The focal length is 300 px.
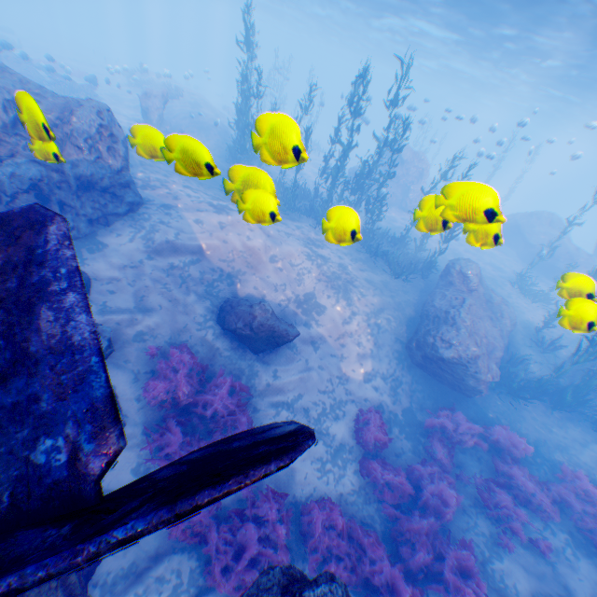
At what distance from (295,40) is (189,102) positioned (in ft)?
192

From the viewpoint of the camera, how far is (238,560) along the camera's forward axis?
245 inches

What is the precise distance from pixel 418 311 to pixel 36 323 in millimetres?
13217

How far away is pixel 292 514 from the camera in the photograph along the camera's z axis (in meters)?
7.09

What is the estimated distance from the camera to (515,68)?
26984mm

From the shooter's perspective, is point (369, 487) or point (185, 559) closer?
point (185, 559)

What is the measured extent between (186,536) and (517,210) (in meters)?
63.9

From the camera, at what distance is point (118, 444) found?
205 centimetres

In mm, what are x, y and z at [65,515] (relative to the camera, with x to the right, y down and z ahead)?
(-1498, 1396, 1921)

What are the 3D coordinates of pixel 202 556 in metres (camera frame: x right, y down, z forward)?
(-2.00, 5.41, 6.26)

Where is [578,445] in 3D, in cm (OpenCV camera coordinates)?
(1048, 549, 1116)

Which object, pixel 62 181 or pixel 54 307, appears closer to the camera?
pixel 54 307

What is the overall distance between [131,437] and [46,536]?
6.14 metres

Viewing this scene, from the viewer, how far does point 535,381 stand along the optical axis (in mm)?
11906

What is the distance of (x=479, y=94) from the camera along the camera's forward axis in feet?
151

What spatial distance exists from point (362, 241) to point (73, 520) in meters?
16.2

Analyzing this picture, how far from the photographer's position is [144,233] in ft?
32.0

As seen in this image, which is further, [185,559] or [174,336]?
[174,336]

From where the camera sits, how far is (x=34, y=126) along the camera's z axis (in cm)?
332

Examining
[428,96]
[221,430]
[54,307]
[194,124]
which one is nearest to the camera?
[54,307]

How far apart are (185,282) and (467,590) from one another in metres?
10.6

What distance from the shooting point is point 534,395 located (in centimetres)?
1226

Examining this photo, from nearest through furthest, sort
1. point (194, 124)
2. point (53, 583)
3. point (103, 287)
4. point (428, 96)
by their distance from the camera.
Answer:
point (53, 583) → point (103, 287) → point (194, 124) → point (428, 96)
